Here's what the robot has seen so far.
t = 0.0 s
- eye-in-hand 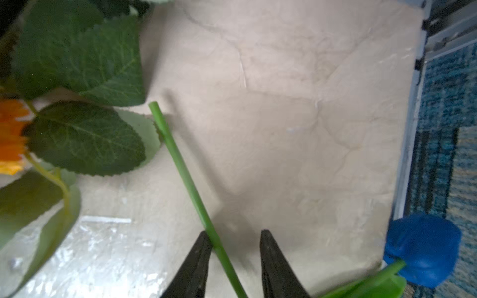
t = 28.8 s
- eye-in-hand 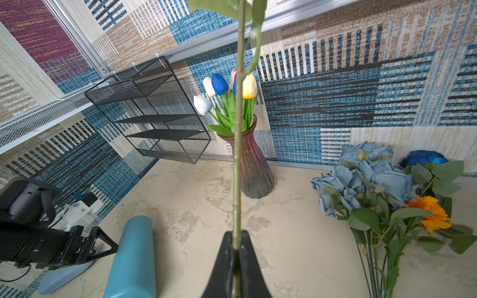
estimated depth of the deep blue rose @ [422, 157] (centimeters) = 36
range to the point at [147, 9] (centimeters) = 44
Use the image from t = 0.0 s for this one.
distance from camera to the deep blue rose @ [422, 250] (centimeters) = 10
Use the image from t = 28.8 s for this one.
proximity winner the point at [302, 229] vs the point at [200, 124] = point at [302, 229]
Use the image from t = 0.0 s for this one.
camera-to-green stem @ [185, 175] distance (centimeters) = 9
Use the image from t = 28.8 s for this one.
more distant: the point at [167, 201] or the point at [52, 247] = point at [167, 201]
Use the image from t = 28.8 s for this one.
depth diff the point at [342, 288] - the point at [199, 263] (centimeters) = -11
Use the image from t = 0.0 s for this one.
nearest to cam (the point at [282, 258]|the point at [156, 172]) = point at [282, 258]
